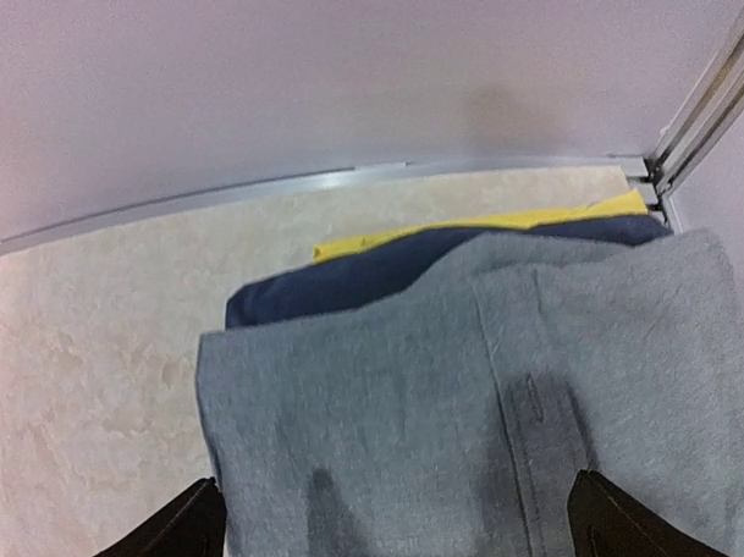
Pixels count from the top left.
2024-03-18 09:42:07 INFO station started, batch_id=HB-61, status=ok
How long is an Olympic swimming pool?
An Olympic swimming pool is 50 metres long.
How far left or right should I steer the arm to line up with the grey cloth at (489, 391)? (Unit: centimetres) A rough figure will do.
4cm right.
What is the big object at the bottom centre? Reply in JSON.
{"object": "folded grey fabric item"}
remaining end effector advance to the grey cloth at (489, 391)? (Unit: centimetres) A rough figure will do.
Around 6cm.
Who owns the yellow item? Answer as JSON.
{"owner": null, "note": "can't tell from the photo"}
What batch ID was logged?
HB-61
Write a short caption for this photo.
A stack of folded fabric items sits on a pale mottled surface beside plain light walls.
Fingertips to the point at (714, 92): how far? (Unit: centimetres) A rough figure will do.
Around 35cm.
